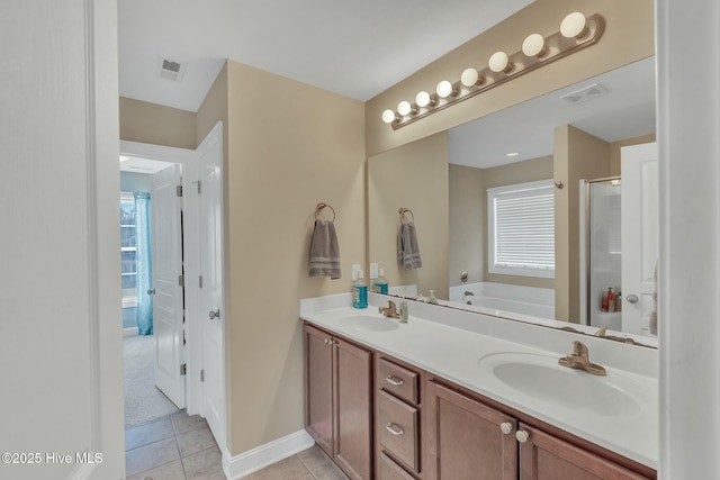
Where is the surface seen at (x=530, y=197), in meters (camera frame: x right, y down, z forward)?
(0.86, -0.22, 1.59)

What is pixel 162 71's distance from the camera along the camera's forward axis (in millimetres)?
2002

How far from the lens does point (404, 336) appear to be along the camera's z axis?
1.69 metres

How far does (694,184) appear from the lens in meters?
0.31

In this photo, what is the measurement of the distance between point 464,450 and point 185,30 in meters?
2.30

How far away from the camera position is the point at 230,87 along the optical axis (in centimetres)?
191

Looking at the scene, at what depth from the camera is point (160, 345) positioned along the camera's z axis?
2.94 metres

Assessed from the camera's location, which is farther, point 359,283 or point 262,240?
point 359,283

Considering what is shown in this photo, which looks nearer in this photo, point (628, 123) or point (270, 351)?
point (628, 123)

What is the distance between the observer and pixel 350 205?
7.99ft

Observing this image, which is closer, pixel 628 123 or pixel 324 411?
pixel 628 123

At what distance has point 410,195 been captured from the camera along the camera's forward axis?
2264 mm

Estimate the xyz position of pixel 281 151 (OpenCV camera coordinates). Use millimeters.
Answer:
(-520, -591, 2105)

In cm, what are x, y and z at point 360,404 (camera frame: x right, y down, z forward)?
(0, 86, 166)

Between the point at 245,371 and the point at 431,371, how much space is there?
1236 millimetres

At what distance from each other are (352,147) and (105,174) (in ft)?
6.68

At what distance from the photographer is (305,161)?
221 cm

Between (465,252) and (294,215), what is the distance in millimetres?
1138

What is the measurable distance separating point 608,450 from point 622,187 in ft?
3.06

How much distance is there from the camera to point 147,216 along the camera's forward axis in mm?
4695

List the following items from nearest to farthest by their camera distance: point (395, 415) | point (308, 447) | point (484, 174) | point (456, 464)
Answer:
point (456, 464), point (395, 415), point (484, 174), point (308, 447)

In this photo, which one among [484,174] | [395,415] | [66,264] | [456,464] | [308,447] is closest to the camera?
[66,264]

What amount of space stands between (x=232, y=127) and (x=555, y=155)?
176 centimetres
